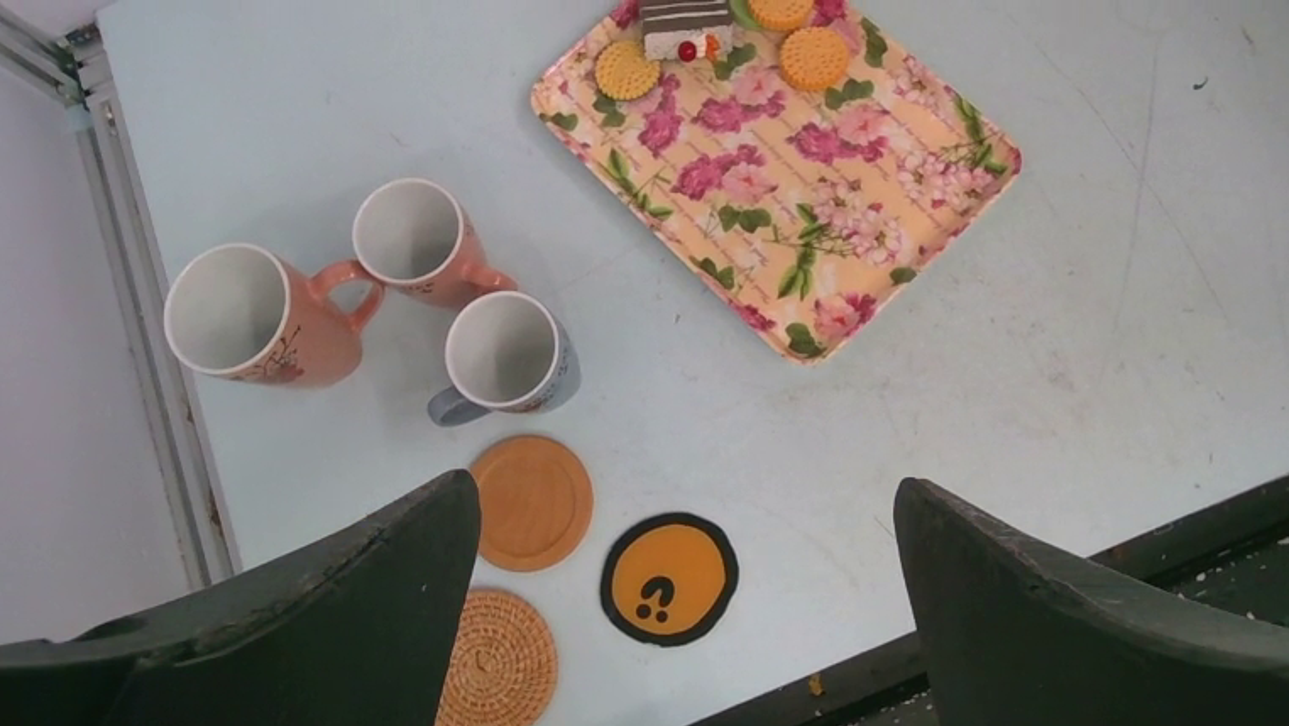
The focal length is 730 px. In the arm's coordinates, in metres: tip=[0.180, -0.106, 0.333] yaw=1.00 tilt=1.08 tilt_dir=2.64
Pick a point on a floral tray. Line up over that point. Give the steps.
Floral tray: at (809, 193)
Going straight down, the gripper lands at: (749, 531)
Error right in the picture ≈ 0.046 m
Error up in the picture ≈ 0.229 m
Picture right, in the arm's axes = (cos(yaw), sin(yaw)) = (cos(1.00), sin(1.00)) = (0.540, 0.841)
Picture up, in the arm's axes = (-sin(yaw), cos(yaw)) = (-0.841, 0.540)
Move = error right × picture right + error up × picture up = 0.046 × (0.540, 0.841) + 0.229 × (-0.841, 0.540) = (-0.168, 0.162) m
Target = tip + move = (0.180, -0.106) + (-0.168, 0.162) = (0.012, 0.056) m
Distance to move = √((-0.168)² + 0.162²) = 0.233 m
Lined up to begin with (within 0.02 m)? 0.233 ≥ 0.02, so no
